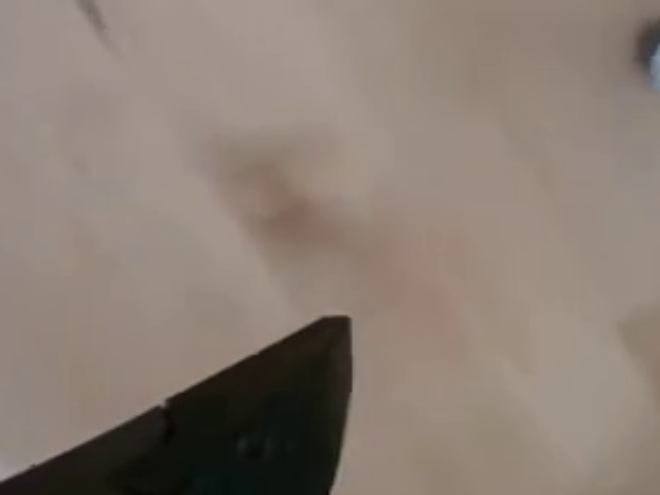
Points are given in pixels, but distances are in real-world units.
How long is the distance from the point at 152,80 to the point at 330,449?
0.603ft

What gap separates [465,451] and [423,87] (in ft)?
0.457

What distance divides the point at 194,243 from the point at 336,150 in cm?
6.1

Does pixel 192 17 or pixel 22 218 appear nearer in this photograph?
pixel 192 17

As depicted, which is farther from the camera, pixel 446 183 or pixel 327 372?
pixel 446 183

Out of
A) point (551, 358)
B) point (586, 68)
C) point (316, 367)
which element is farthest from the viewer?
point (551, 358)

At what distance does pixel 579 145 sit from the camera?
233 mm

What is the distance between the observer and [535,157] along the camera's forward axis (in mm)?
237

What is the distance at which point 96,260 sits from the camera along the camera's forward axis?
11.22 inches

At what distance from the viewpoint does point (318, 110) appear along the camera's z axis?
247 millimetres

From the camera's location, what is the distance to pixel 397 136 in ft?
0.803

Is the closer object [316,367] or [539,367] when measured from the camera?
[316,367]

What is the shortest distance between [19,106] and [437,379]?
0.167 meters

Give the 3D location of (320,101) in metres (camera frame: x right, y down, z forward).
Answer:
(-0.002, -0.047, 0.246)

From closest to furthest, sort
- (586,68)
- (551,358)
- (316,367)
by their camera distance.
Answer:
(316,367)
(586,68)
(551,358)

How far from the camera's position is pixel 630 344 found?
0.256 m

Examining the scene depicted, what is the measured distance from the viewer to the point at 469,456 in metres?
0.287

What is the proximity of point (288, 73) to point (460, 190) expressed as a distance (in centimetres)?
6.6

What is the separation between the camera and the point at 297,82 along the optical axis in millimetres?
245

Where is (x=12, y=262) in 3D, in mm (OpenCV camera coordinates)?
(-108, 5, 292)

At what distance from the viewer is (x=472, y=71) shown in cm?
23.2

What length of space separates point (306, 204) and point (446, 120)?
5.6 cm

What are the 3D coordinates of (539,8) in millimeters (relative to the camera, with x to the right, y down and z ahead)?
(63, -73, 220)
